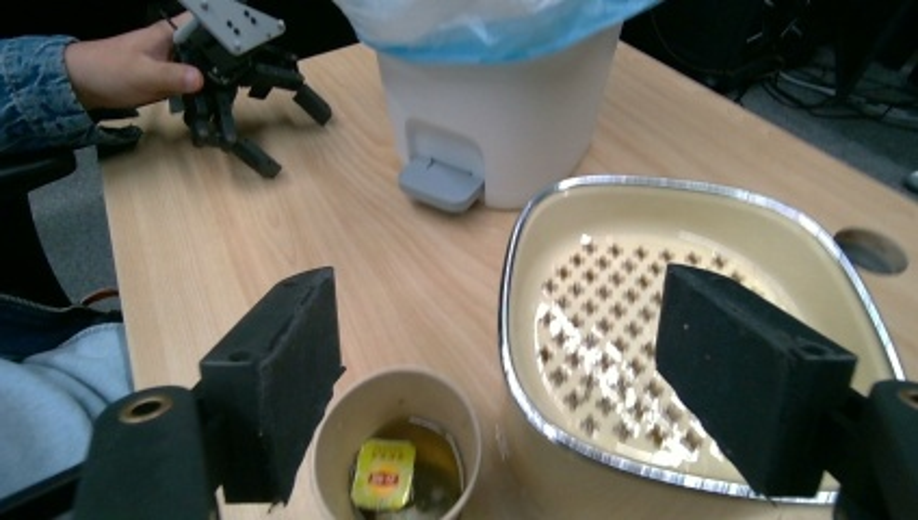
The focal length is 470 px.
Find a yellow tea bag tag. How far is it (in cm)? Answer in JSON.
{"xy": [379, 490], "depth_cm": 22.6}
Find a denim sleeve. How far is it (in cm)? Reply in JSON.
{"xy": [46, 122], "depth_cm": 39.1}
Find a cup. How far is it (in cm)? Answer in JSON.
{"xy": [403, 393], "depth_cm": 23.2}
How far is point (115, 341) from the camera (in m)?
0.375
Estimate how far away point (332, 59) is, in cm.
58.3
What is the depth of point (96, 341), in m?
0.380
